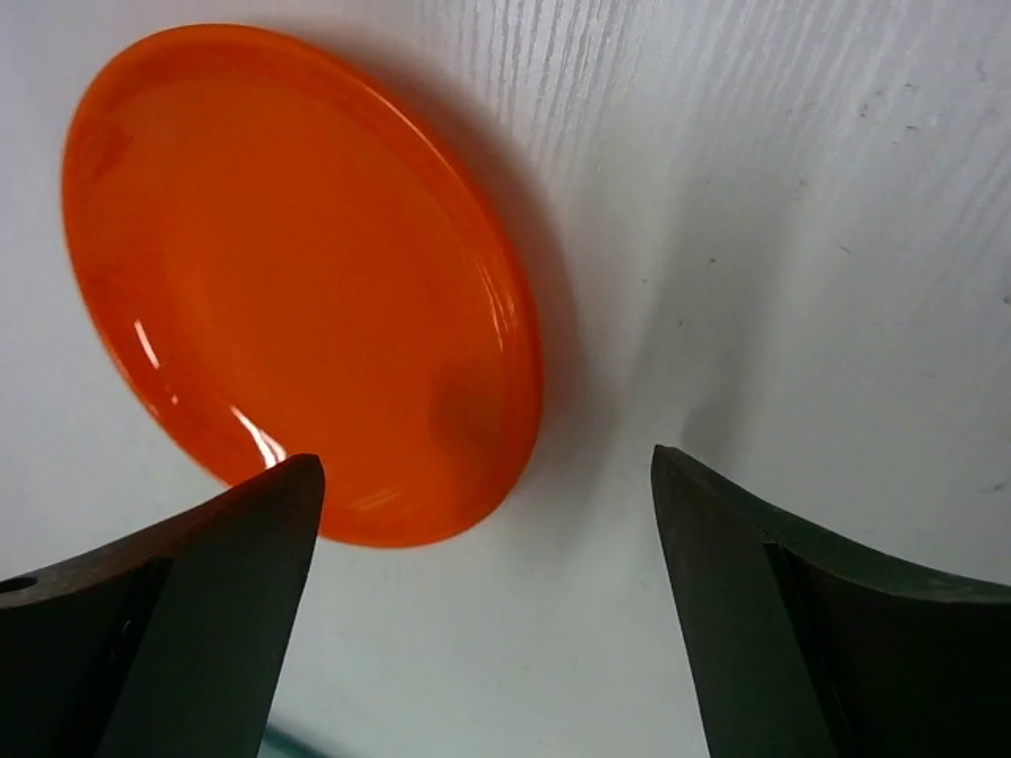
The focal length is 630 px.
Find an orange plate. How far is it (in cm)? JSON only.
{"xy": [293, 269], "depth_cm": 17.3}
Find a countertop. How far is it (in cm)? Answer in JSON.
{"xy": [790, 237], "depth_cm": 13.0}
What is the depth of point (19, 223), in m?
0.215
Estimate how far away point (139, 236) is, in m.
0.181
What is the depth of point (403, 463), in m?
0.191
